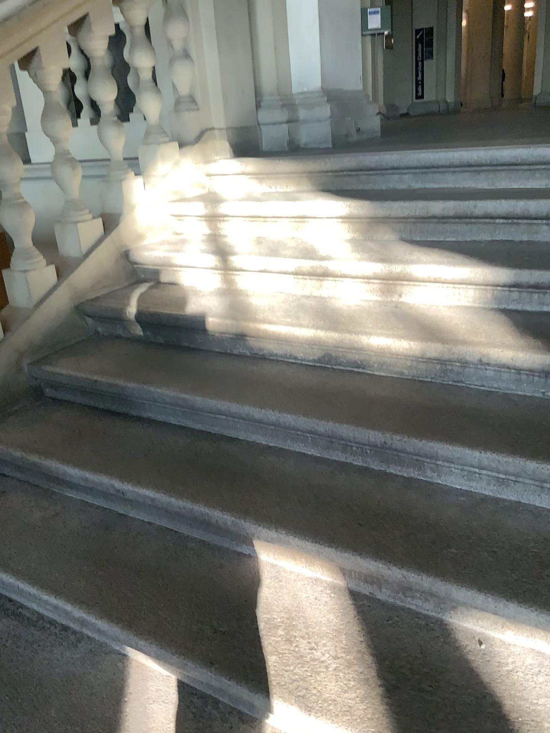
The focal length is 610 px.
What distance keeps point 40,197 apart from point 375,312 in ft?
4.36

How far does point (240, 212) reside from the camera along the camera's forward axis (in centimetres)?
269

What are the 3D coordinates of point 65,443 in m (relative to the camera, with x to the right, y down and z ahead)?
(-0.66, 0.27, 1.94)

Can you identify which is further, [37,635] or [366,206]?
[366,206]

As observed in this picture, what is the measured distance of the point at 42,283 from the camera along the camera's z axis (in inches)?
92.6

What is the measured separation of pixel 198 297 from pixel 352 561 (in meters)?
1.27

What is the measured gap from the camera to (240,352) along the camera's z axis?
209cm

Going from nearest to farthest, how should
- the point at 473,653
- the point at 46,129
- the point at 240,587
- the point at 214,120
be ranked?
the point at 473,653 < the point at 240,587 < the point at 46,129 < the point at 214,120

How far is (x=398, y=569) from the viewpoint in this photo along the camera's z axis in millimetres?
1331

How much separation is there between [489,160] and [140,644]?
6.83ft

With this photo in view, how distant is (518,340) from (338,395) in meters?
0.53

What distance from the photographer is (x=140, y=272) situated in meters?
2.58

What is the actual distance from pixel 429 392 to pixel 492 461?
35cm

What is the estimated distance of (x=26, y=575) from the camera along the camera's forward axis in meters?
1.60

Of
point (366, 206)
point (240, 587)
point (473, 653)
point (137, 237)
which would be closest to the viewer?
point (473, 653)

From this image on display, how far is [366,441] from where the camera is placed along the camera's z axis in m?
1.62

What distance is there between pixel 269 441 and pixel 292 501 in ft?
0.92

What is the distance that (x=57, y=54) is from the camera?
2.21m

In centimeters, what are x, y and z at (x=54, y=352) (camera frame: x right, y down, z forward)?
(-83, -2, 232)

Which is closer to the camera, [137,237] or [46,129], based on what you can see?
[46,129]

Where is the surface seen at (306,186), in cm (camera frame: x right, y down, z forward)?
(15, -77, 272)

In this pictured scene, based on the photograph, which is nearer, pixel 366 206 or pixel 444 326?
pixel 444 326

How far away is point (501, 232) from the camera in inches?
82.4
